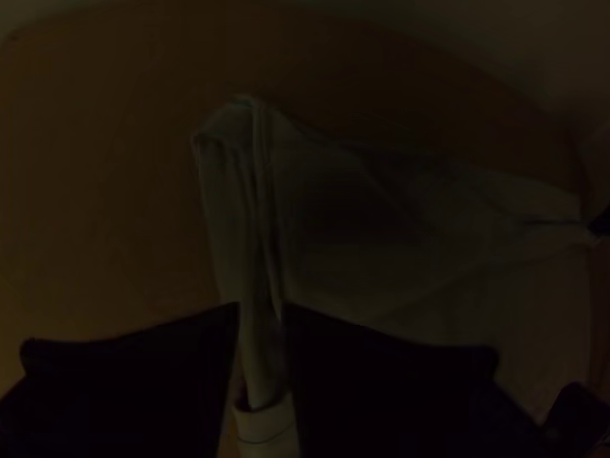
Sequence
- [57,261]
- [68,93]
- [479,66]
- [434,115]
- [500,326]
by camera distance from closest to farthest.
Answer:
1. [57,261]
2. [68,93]
3. [500,326]
4. [434,115]
5. [479,66]

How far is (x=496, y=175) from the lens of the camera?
273mm

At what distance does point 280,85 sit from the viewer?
229 millimetres

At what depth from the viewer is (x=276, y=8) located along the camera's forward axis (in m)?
0.276

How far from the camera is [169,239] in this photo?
165 mm

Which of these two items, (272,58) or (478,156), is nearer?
(272,58)

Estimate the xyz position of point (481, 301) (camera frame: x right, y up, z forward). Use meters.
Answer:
(0.155, -0.060, 0.214)

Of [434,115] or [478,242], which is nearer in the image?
[478,242]

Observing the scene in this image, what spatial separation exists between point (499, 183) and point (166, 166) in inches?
12.66

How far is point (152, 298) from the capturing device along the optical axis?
151mm

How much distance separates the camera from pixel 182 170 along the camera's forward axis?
0.593 ft

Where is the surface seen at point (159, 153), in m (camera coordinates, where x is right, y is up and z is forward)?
(-0.099, 0.053, 0.180)

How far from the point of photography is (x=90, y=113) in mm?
173

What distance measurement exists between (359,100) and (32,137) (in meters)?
0.290

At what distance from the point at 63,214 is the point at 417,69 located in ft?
1.276

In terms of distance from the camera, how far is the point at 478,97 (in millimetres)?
339

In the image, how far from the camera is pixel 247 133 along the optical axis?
0.173 meters

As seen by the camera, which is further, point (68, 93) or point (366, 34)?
point (366, 34)

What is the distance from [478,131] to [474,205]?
136 millimetres

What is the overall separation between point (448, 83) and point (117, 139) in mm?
382

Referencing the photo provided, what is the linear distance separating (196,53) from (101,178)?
0.145m

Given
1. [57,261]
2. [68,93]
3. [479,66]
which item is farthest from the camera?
[479,66]

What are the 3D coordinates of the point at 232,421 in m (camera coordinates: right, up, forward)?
(-0.039, -0.114, 0.142)
